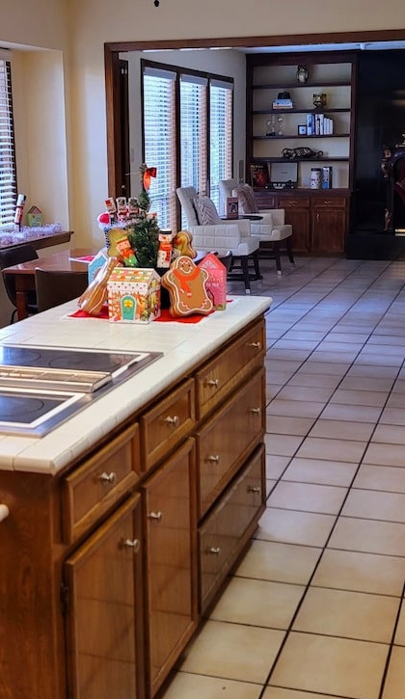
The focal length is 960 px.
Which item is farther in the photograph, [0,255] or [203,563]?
[0,255]

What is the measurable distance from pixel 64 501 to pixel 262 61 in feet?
36.4

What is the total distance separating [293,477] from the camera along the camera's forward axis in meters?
4.08

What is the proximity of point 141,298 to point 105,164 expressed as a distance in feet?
14.6

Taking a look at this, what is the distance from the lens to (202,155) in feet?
36.4

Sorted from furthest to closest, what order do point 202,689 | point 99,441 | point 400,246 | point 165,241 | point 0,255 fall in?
1. point 400,246
2. point 0,255
3. point 165,241
4. point 202,689
5. point 99,441

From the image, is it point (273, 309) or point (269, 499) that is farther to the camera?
point (273, 309)

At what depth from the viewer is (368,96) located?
11787 mm

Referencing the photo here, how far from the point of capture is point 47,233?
6.97 metres

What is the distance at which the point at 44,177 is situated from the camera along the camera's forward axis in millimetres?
7230

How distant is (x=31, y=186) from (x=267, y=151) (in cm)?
580

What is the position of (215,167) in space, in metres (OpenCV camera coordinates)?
(0.16, -2.22, 11.70)

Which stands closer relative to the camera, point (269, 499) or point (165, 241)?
point (165, 241)

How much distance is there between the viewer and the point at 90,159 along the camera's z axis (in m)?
7.27

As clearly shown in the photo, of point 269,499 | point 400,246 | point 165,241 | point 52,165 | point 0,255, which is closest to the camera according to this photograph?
point 165,241

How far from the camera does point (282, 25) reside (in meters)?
6.83

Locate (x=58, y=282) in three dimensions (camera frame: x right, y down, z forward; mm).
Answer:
(-729, -342, 4832)

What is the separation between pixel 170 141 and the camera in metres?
9.84

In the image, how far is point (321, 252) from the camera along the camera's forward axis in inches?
466

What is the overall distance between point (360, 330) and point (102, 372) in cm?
504

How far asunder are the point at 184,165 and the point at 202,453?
323 inches

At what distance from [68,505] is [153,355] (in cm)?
78

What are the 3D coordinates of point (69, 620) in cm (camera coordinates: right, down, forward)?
(-26, 53, 186)
